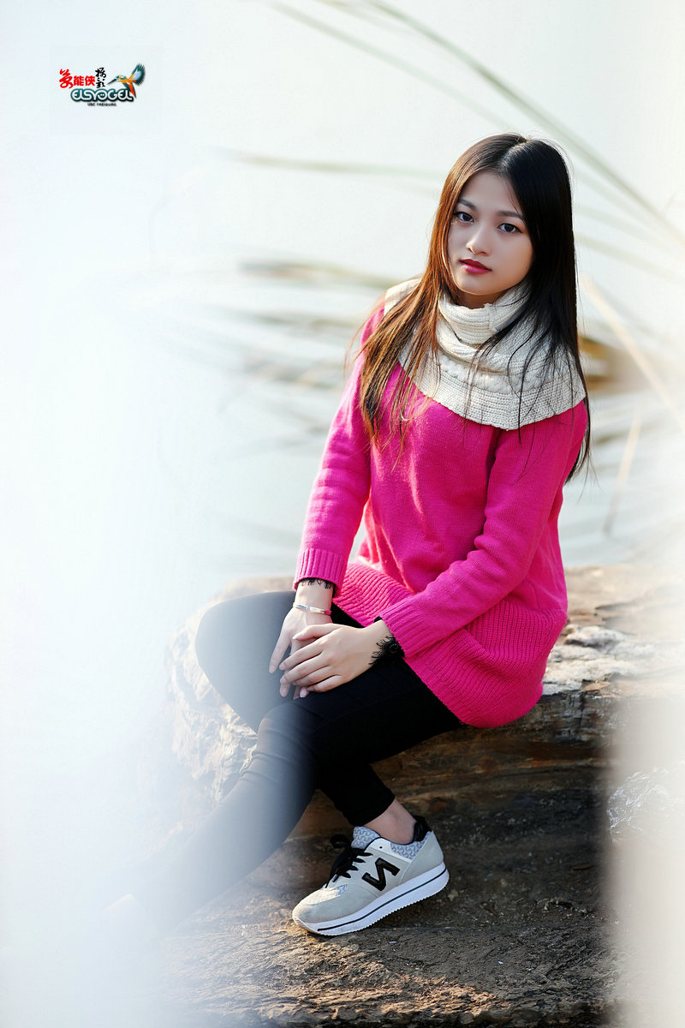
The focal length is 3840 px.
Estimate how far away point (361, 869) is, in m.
5.174
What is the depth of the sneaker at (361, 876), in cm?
522.0
